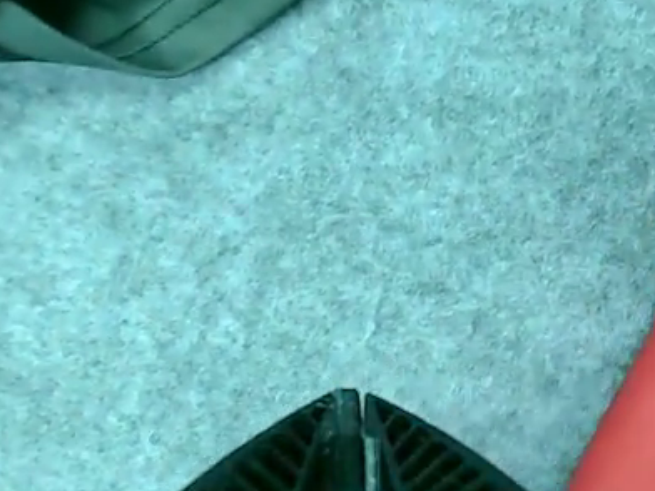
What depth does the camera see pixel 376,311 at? About 0.217m.
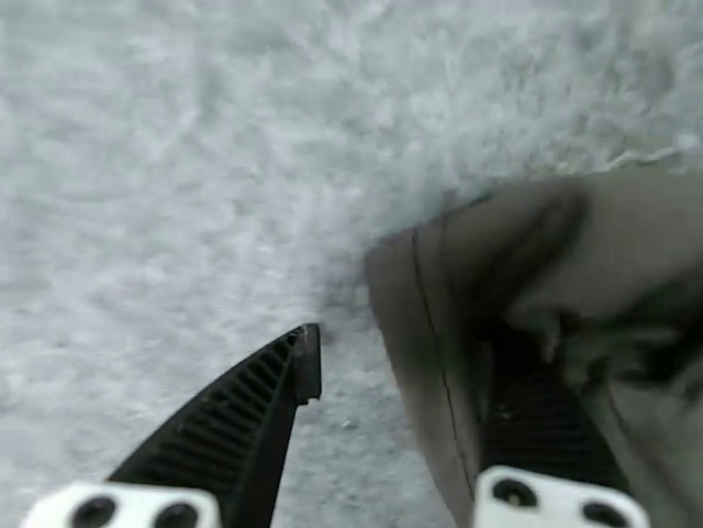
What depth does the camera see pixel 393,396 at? About 0.140m.
